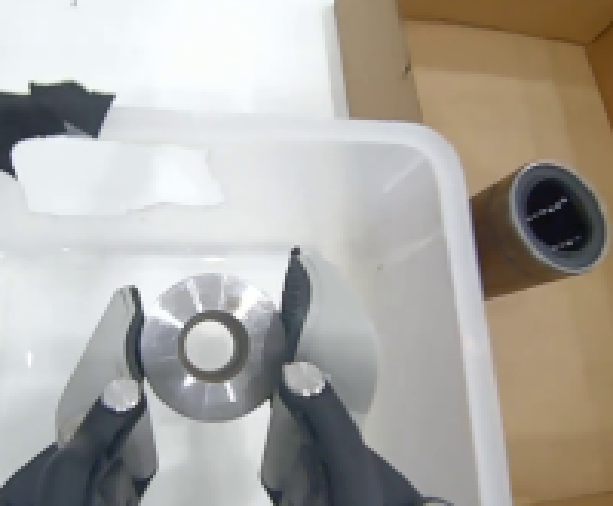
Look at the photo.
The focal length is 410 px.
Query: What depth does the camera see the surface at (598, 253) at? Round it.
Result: about 19 centimeters
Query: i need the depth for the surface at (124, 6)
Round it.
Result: about 25 centimeters
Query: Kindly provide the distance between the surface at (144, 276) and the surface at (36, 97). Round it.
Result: about 11 centimeters
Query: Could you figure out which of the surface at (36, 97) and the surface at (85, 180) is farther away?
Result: the surface at (85, 180)
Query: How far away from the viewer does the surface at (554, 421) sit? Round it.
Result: about 24 centimeters
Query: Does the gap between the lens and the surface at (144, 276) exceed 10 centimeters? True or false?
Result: true
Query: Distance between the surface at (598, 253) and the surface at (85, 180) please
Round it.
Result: about 21 centimeters
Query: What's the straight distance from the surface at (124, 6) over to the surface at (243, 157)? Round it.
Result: about 18 centimeters
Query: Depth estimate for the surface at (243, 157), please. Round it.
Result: about 14 centimeters
